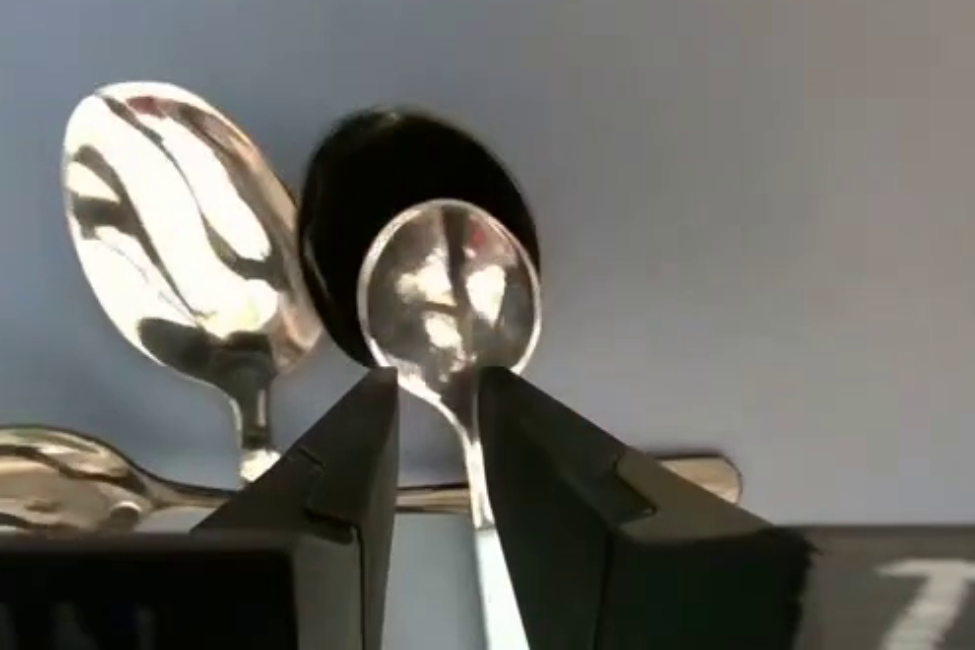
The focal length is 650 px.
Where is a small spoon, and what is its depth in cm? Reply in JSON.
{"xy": [182, 209], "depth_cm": 10.4}
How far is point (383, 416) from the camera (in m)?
0.086
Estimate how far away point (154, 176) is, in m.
0.103
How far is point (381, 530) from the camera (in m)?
0.079
